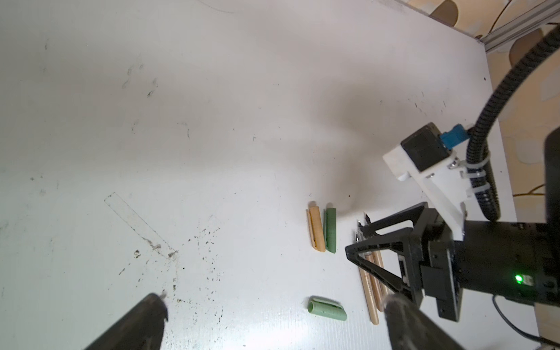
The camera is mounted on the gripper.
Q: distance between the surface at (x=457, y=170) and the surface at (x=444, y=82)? 17.2 in.
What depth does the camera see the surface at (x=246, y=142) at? 11.6 in.
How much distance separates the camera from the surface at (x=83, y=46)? 9.2 in.
